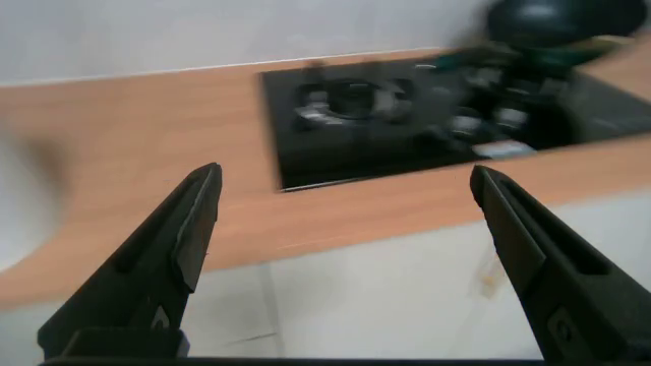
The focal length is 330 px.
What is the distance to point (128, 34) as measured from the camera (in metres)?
0.688

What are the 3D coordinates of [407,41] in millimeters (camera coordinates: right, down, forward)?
(213, -360, 830)

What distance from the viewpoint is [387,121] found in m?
0.558

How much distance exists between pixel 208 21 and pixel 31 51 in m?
0.361

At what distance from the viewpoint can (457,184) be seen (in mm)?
448

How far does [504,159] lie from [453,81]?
0.246 metres

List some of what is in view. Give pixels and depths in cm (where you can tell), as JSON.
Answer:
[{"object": "counter", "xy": [153, 132], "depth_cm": 52.0}, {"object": "hob", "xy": [407, 112], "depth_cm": 58.0}, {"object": "pan", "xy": [549, 20]}]

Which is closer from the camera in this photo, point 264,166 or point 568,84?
point 264,166

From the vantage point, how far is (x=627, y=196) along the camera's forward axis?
1.499 feet

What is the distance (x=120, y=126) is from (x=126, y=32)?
27.9 centimetres

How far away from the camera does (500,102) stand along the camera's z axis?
23.99 inches

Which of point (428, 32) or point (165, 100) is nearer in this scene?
point (165, 100)

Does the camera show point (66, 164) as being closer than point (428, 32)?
Yes

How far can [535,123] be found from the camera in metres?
0.564

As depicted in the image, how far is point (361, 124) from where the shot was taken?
0.548m

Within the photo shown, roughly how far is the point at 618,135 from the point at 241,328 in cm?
68.4

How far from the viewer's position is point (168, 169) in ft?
1.487

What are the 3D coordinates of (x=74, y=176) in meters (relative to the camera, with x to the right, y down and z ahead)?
(-0.336, -0.010, 0.444)
